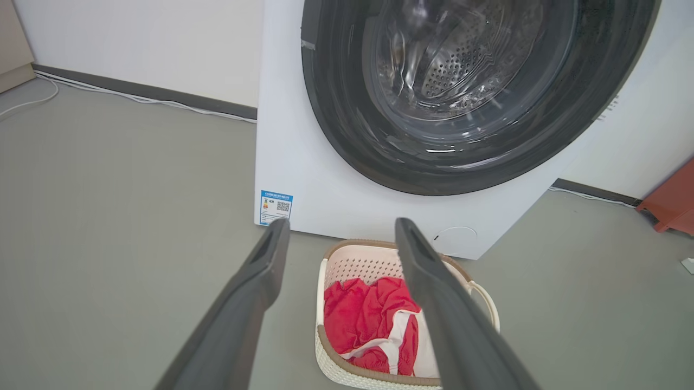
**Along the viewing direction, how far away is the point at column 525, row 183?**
52 cm.

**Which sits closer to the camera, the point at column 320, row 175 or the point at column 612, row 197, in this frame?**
The point at column 320, row 175.

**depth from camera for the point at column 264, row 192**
54 cm.

